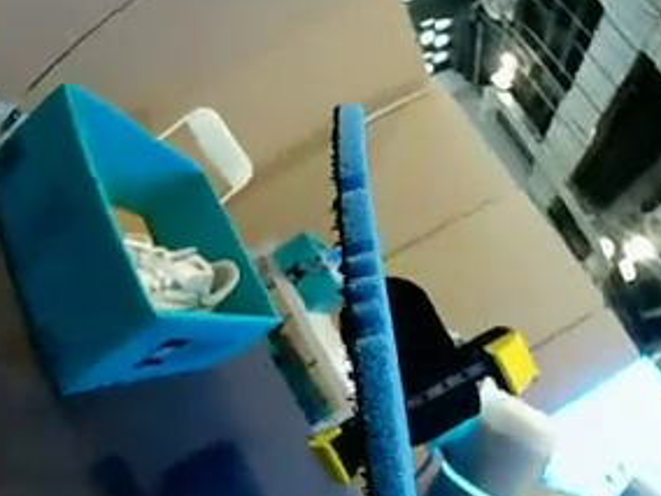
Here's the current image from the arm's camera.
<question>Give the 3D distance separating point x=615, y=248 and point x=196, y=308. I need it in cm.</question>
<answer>approximately 711.4 cm</answer>
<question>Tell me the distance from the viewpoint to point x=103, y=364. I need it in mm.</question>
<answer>approximately 407 mm</answer>
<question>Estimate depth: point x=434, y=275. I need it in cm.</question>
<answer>approximately 238.6 cm</answer>
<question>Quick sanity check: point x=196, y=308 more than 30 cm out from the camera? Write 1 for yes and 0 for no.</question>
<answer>1</answer>
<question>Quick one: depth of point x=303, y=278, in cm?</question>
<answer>approximately 194.1 cm</answer>
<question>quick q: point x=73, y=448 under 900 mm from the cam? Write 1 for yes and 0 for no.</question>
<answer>1</answer>
